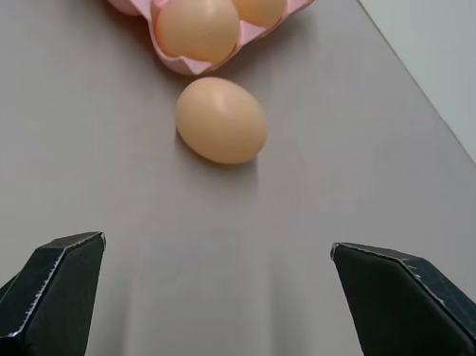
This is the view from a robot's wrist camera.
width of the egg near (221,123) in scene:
4 centimeters
